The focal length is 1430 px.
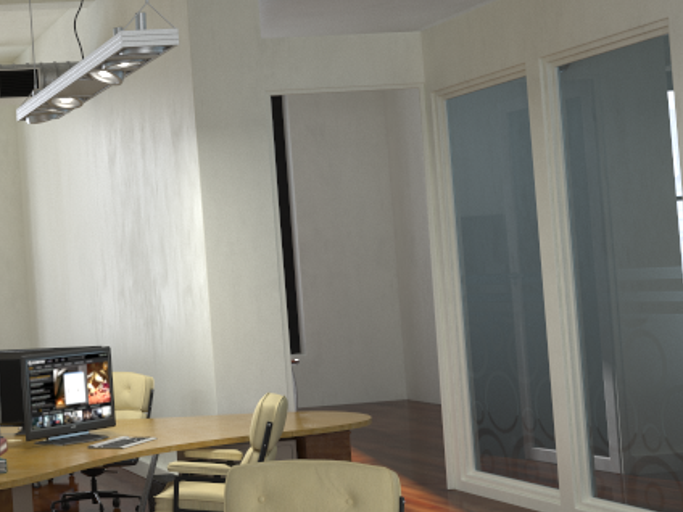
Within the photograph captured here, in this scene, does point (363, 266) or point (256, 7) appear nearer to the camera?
point (256, 7)

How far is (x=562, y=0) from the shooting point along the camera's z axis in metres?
9.55

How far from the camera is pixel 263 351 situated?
1070cm

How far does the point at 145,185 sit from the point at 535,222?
3292mm

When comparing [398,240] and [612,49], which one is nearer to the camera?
[612,49]

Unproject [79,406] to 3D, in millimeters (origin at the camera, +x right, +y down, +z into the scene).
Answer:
(-1559, 929, 8719)

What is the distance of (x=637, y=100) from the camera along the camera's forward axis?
9084 millimetres

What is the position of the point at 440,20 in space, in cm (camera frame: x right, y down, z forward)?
(107, -270, 1731)

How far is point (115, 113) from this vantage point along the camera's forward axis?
41.5ft

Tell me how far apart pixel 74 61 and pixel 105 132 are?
77cm

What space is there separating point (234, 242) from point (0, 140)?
280 inches

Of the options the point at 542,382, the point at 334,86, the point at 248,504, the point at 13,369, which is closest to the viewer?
the point at 248,504

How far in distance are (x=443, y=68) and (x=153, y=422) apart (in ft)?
11.2

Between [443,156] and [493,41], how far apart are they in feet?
3.73

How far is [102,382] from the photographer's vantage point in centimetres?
891

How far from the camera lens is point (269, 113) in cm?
1080

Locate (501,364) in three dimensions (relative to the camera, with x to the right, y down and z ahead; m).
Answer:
(1.06, 0.76, 10.69)

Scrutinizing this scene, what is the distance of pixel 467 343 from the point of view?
36.5 ft

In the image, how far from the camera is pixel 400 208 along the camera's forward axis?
18.6 meters

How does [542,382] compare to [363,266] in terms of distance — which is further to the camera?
[363,266]

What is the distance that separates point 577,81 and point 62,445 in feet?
12.8

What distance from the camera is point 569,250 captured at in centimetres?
980

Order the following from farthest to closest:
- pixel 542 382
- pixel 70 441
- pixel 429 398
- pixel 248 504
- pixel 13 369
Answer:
pixel 429 398
pixel 542 382
pixel 13 369
pixel 70 441
pixel 248 504
